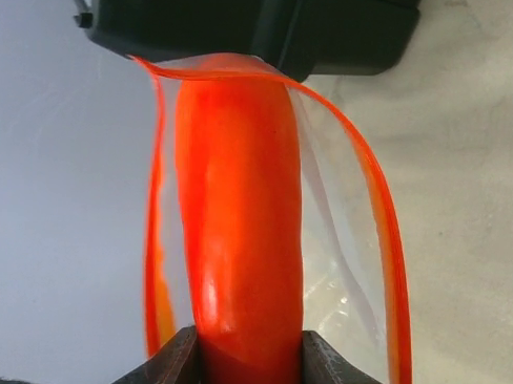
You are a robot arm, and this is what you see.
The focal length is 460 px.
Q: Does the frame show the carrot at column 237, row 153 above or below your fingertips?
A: above
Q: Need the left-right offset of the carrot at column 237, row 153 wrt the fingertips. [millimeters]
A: left: 3 mm
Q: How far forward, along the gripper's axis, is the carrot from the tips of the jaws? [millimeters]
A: ~21 mm
